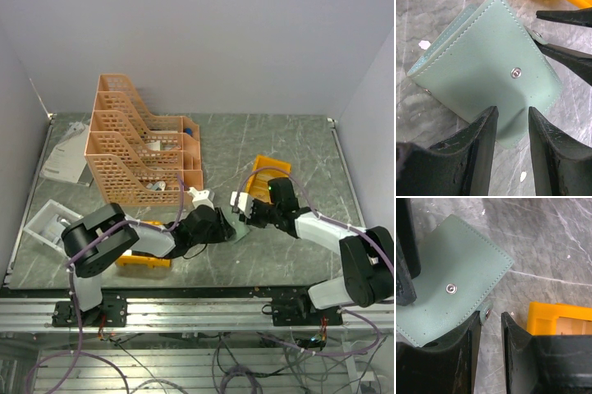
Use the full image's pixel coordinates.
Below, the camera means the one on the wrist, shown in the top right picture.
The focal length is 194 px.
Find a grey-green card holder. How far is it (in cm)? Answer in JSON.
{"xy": [490, 66], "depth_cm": 13.1}
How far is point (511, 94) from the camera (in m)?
0.15
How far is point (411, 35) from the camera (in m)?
0.13
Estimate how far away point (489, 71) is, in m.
0.13
